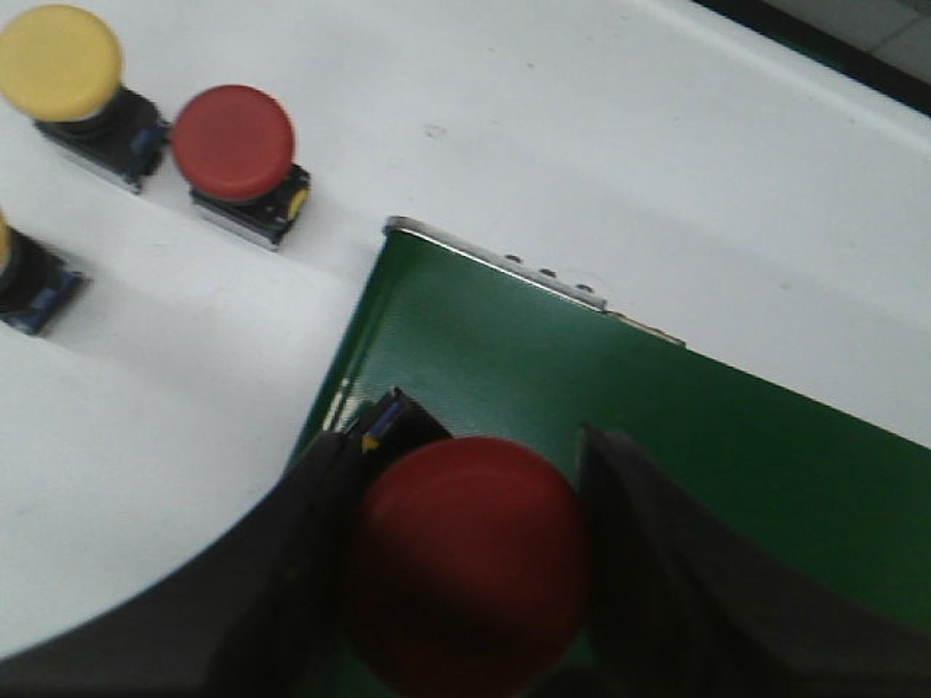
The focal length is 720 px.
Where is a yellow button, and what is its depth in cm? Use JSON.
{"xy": [58, 61], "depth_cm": 22.7}
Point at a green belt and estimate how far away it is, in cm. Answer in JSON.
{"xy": [757, 438], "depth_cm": 25.3}
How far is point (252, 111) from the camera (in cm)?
23.5
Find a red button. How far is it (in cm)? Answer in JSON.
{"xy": [469, 569], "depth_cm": 10.2}
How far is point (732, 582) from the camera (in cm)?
7.0
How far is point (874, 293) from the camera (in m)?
0.348
